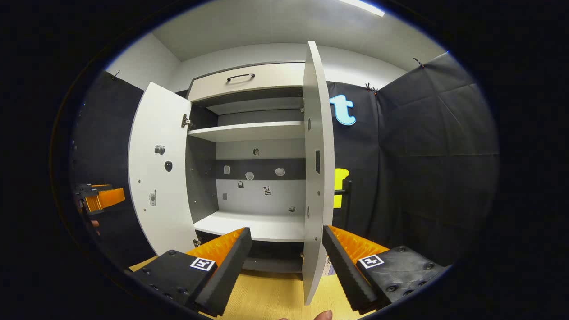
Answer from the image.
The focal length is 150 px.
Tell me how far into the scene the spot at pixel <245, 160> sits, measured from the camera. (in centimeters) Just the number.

71.3

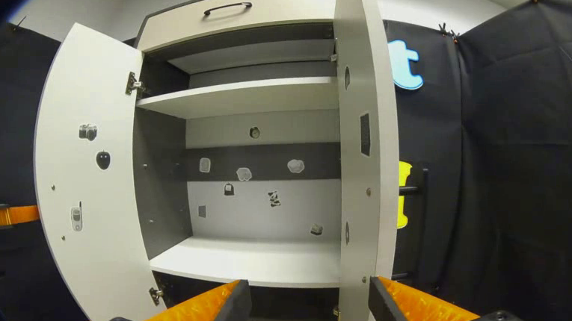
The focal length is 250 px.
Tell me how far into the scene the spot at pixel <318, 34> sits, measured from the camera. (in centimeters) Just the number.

46.2

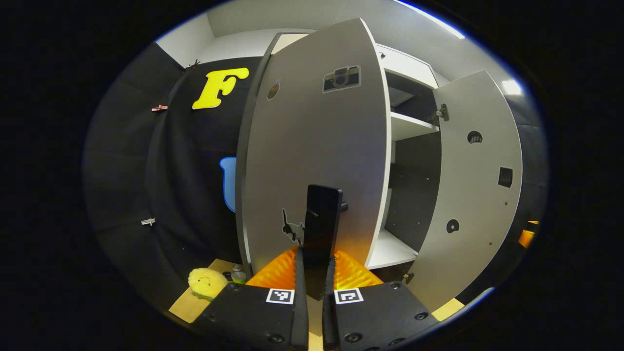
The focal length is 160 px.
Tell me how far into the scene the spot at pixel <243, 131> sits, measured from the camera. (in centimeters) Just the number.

15.7

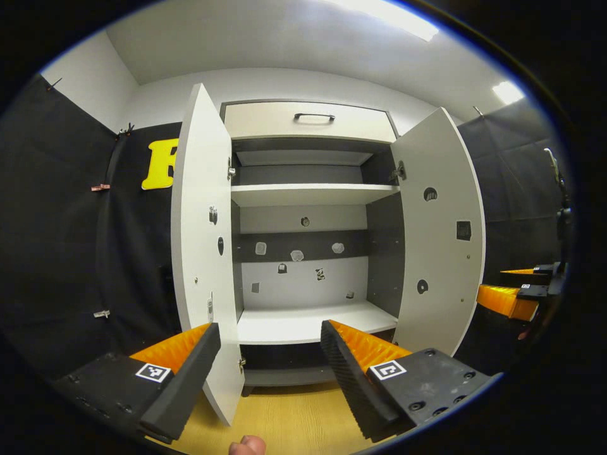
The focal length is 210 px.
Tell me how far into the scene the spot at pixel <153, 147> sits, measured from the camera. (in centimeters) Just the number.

72.9

